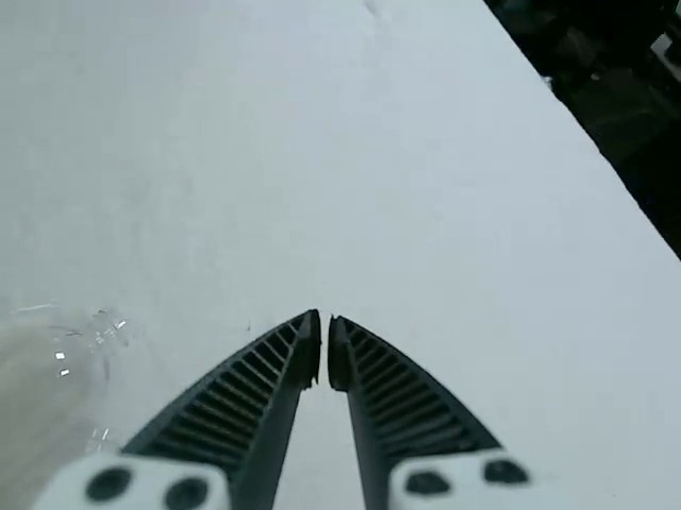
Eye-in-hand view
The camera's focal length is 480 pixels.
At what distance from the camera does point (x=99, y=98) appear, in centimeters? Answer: 29.0 centimeters
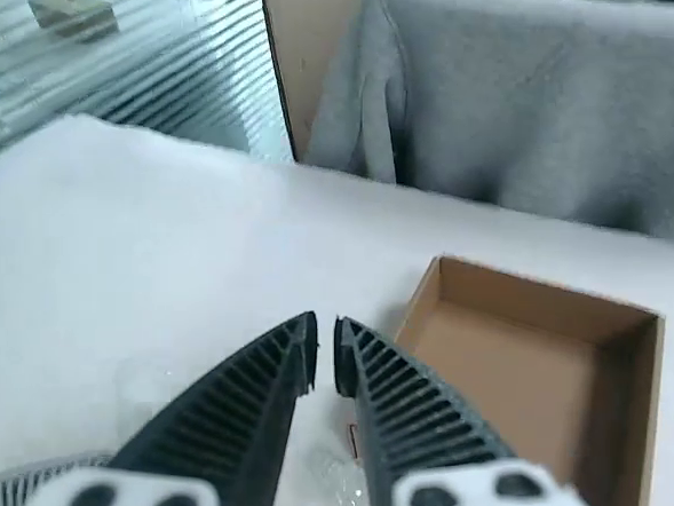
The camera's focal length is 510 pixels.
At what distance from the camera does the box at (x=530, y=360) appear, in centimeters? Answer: 44.2 centimeters
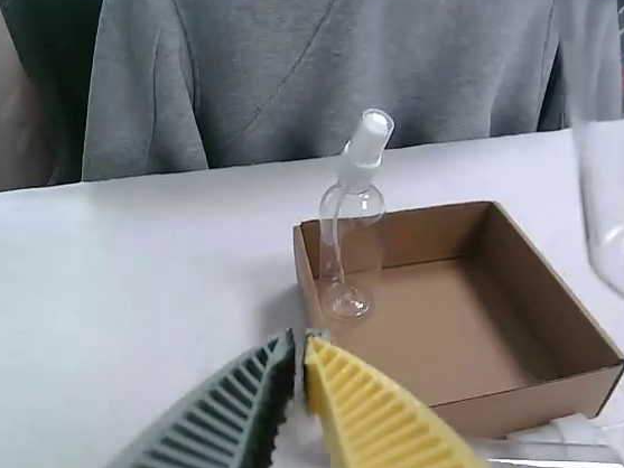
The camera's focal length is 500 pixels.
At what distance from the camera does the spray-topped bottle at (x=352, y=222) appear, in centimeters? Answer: 34.7 centimeters
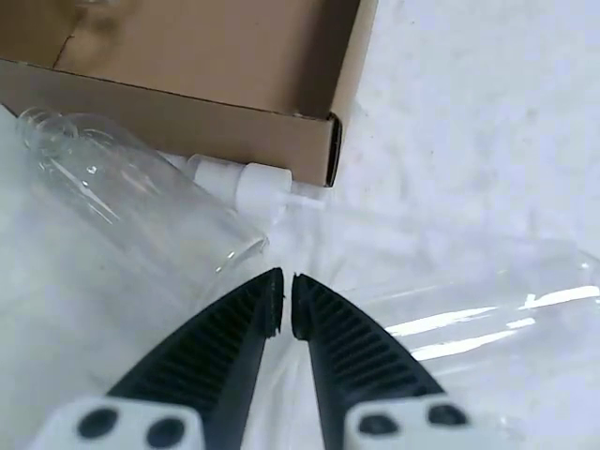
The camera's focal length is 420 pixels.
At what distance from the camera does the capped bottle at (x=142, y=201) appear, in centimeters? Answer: 17.9 centimeters
